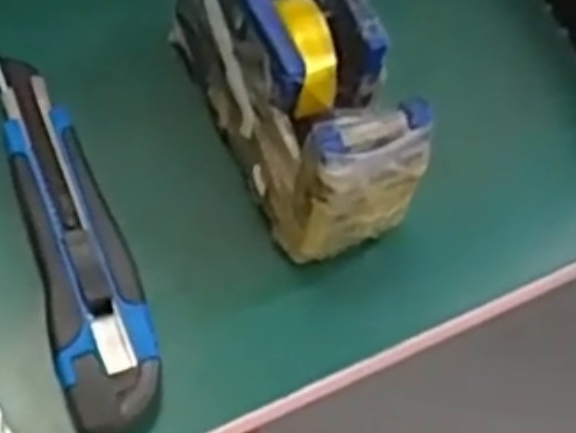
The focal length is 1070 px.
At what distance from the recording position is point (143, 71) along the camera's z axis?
1.581 feet

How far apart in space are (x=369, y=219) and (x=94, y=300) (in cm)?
11.3

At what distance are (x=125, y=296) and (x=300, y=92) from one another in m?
0.102

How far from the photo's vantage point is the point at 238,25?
42.2 centimetres

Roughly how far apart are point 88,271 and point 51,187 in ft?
0.153

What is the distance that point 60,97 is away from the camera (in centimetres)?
46.5

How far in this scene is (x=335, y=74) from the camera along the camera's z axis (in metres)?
0.414

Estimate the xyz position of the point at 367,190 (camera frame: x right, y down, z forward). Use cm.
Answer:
(2.9, -0.9, 40.9)

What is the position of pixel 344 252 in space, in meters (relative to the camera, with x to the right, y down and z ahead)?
(0.023, 0.015, 0.451)

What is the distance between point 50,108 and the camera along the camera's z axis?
453 millimetres

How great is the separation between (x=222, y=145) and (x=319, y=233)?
71 mm

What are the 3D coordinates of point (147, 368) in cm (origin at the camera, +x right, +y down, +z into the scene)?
(-5.3, 5.7, 39.7)

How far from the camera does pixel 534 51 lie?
531 millimetres

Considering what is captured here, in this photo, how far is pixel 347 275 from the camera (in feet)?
1.485

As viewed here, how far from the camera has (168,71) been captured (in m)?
0.483

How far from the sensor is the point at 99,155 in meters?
0.454
